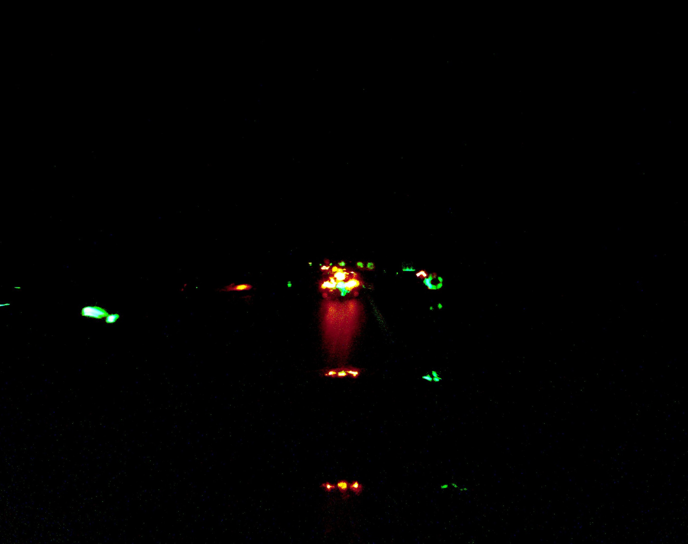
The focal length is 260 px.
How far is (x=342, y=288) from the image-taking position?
1450 centimetres

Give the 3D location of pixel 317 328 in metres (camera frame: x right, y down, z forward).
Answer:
(-0.85, 1.57, 7.04)

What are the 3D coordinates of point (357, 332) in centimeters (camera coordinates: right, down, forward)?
(22, 161, 683)

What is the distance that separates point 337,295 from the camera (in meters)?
14.4

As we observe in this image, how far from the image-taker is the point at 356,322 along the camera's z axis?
7.68m

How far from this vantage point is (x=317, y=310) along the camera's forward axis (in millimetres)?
10406

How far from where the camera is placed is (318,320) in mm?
8391

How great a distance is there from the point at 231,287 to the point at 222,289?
1.62 ft

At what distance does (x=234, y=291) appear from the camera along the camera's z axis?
30.3 ft

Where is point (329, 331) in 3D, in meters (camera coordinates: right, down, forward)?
(-0.52, 1.59, 6.78)

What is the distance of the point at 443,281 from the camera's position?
1822cm

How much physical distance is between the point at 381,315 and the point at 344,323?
1.80 metres

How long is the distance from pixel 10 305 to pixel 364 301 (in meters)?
11.1

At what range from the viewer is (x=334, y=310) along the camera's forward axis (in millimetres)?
10432

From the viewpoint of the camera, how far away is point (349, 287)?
14.5 meters
